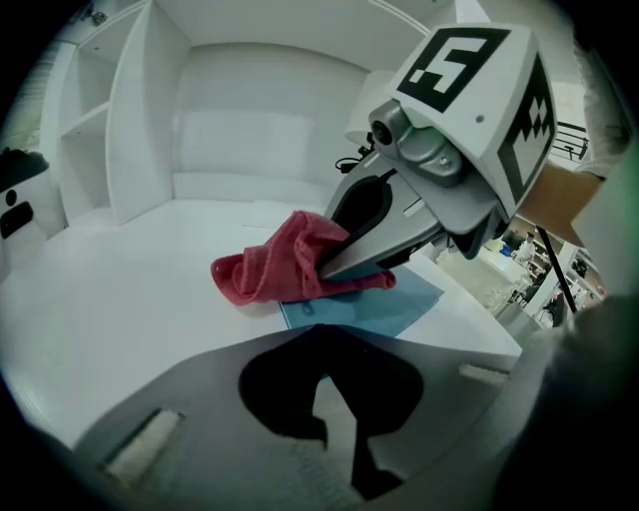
### How far into the scene is the flat blue notebook cover near (389, 303), counting from the camera? Use cm. Return JSON.
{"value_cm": 15.1}

### Farther one, point (452, 313) or point (369, 161)? Return JSON.
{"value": "point (452, 313)"}

### Say how much deeper point (331, 184) sits than point (436, 243). Use cm. Return JSON.
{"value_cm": 34.1}

### What's the depth to point (423, 223)? Use cm. Return JSON.
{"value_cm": 8.8}

### Find the depth of point (236, 243). Use cm. Return JSON.
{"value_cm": 20.3}

### Estimate depth: point (219, 294). Use cm. Return JSON.
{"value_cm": 11.9}

